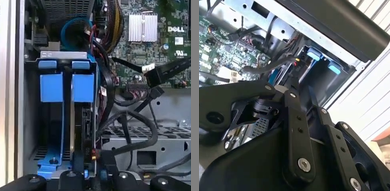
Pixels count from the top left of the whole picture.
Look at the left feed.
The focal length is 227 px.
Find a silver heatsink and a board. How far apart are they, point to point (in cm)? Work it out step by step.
Silver heatsink: at (143, 27), depth ≈ 34.0 cm
Board: at (166, 26), depth ≈ 34.9 cm
Gap in the image plane ≈ 3.9 cm
Depth gap = 34.9 − 34.0 = 0.9 cm
Distance = √(gap in the image plane² + depth gap²) = √(3.9² + 0.9²) = 4.0 cm
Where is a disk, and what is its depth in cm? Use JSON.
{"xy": [83, 89], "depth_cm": 21.4}
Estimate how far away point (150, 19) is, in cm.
34.1
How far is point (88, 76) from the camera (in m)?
0.21
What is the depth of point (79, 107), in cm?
22.0
